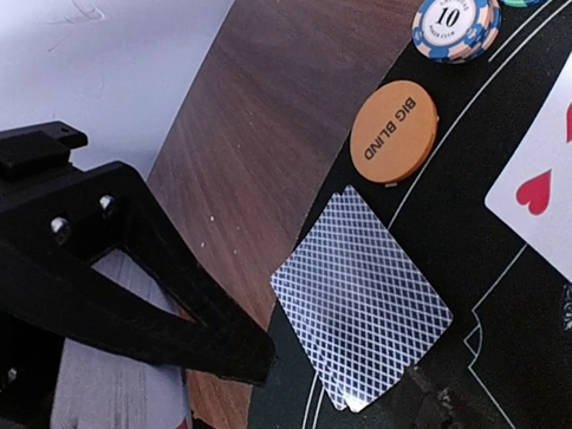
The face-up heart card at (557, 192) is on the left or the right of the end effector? Right
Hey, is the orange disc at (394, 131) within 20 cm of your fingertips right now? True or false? True
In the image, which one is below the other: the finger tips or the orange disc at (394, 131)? The finger tips
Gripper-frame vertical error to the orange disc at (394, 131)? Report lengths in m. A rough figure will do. Up 0.04 m
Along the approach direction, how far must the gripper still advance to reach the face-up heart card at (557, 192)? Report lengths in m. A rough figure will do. 0.03 m
